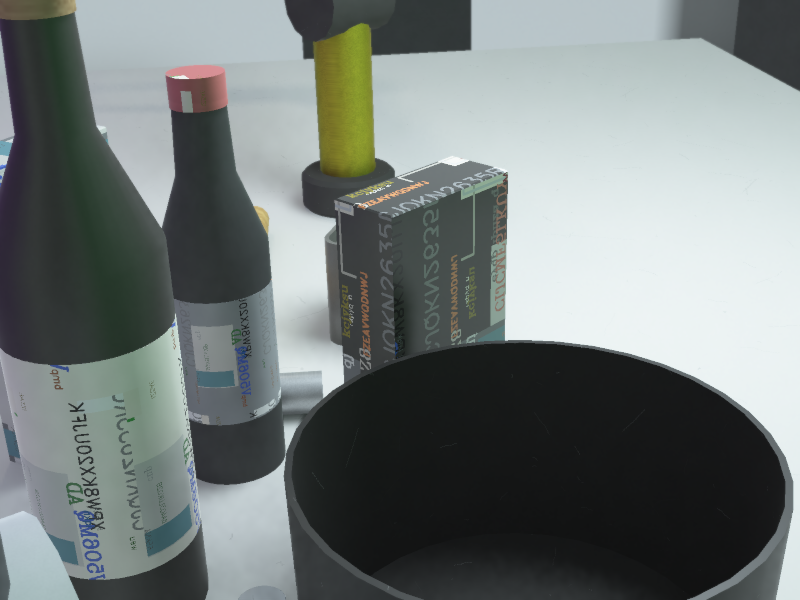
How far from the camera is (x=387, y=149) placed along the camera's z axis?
3.903 ft

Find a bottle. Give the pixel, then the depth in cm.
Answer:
(221,290), 57.1 cm

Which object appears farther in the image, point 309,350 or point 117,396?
point 309,350

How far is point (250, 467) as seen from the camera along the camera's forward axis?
62.1 cm

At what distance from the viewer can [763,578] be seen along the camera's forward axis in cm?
38.0

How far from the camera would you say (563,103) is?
134.2cm

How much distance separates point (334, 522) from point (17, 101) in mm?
230

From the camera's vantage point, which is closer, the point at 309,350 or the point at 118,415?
the point at 118,415

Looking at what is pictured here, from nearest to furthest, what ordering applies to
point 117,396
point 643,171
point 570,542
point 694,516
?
point 117,396, point 694,516, point 570,542, point 643,171

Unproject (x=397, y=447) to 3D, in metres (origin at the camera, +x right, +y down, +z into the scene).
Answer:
(-0.001, 0.072, 0.528)

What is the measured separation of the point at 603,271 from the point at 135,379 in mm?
509

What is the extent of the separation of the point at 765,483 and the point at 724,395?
0.150ft

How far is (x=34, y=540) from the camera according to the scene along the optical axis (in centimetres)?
33.1

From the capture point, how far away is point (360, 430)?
1.664 ft

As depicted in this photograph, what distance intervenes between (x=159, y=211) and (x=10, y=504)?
465 mm

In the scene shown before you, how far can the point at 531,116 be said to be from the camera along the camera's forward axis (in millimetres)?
1293

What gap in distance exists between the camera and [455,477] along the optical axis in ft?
1.81

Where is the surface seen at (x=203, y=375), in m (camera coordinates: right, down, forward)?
(-0.107, 0.041, 0.593)
